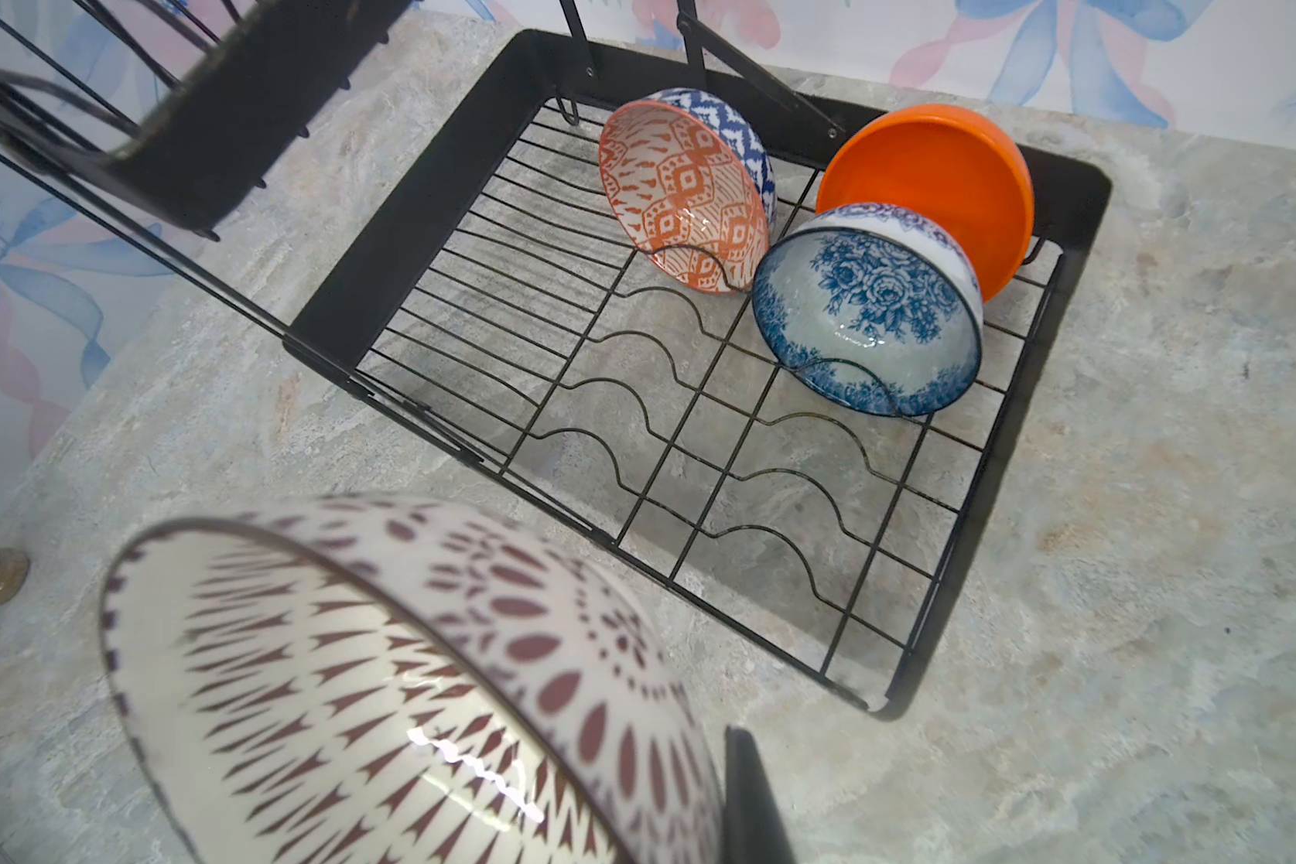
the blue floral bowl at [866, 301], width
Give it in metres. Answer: 0.116m
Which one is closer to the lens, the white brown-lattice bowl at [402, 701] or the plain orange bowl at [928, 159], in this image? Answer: the white brown-lattice bowl
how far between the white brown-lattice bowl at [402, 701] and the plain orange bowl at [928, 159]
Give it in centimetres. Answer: 30.1cm
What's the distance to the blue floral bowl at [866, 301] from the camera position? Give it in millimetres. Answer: 301mm
